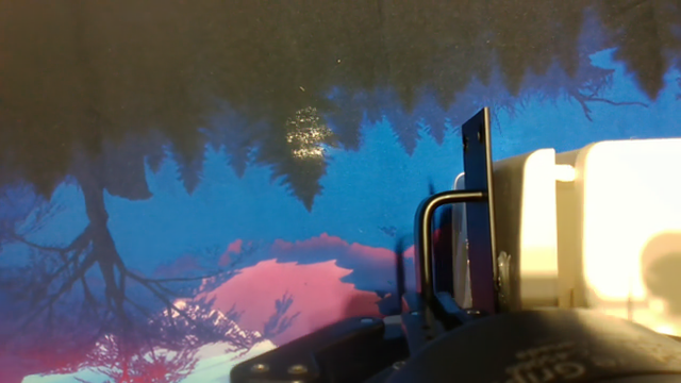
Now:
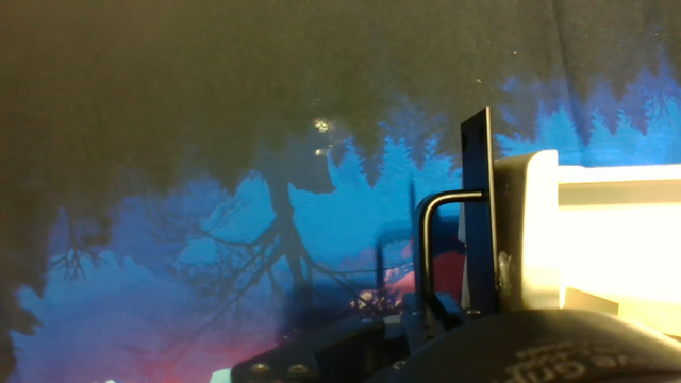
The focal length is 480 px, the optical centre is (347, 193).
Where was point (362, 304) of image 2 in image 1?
[175, 313]
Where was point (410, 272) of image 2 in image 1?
[227, 281]
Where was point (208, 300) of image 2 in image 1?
[20, 305]
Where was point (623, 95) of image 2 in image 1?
[450, 104]
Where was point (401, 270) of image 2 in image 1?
[218, 279]
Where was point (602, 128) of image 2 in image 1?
[428, 137]
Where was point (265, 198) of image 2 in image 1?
[80, 203]
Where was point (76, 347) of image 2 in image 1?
out of view
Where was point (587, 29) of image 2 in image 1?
[414, 37]
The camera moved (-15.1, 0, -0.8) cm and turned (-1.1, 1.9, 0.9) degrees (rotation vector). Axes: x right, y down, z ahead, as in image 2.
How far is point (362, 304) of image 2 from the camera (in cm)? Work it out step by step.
Match in image 1: (175, 313)
Lens distortion: small
With the camera's turn undone = (175, 313) rotated by (1.1, -1.9, -0.9) degrees = (160, 308)
Shift in x = 160 - 362 = -202 px
Pixels from centre = 160 - 347 = -187 px
Depth = (focal length * move right - pixels from centre * move ahead) / shift = (480 * (-15.1) - (-187) * (-0.8)) / (-202) = (-7248 - 149.6) / (-202) = -7397.6 / (-202) = 36.6 cm
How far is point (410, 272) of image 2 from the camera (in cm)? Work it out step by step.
Match in image 1: (227, 281)
Lens distortion: small
With the camera's turn undone = (227, 281) rotated by (1.1, -1.9, -0.9) degrees = (212, 274)
Shift in x = 212 - 410 = -198 px
Pixels from centre = 212 - 347 = -135 px
Depth = (focal length * move right - pixels from centre * move ahead) / shift = (480 * (-15.1) - (-135) * (-0.8)) / (-198) = (-7248 - 108) / (-198) = -7356 / (-198) = 37.2 cm
